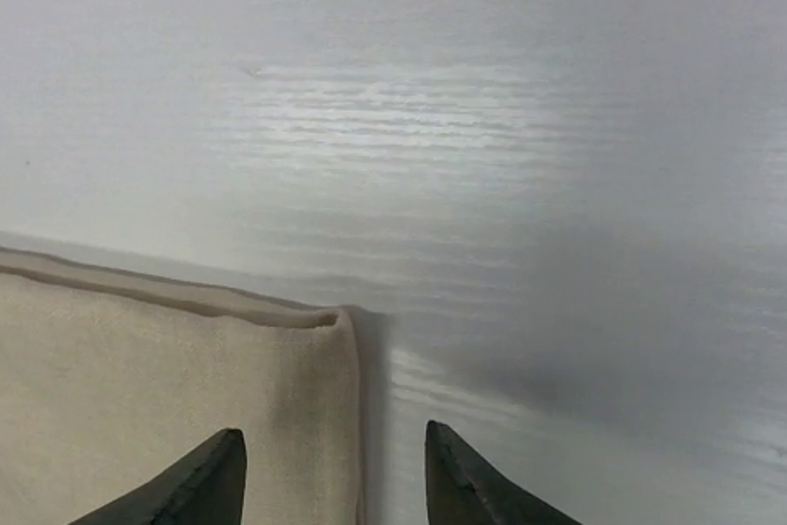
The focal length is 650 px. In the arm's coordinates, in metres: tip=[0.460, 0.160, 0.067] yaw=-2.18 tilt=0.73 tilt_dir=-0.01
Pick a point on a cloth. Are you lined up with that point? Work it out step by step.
Cloth: at (30, 386)
Where the gripper would land if it went straight down: (397, 392)
Offset right in the picture ≈ -0.151 m
Offset up in the picture ≈ -0.019 m
Picture right, in the arm's axes = (cos(yaw), sin(yaw)) = (cos(-2.18), sin(-2.18)) = (-0.572, -0.820)
Picture up, in the arm's axes = (-sin(yaw), cos(yaw)) = (0.820, -0.572)
Move = offset right × picture right + offset up × picture up = -0.151 × (-0.572, -0.820) + (-0.019) × (0.820, -0.572) = (0.071, 0.135) m
Target = tip + move = (0.460, 0.160) + (0.071, 0.135) = (0.531, 0.295) m
Length of the move = √(0.071² + 0.135²) = 0.153 m
Lined up (within 0.02 m)? 0.153 ≥ 0.02, so no
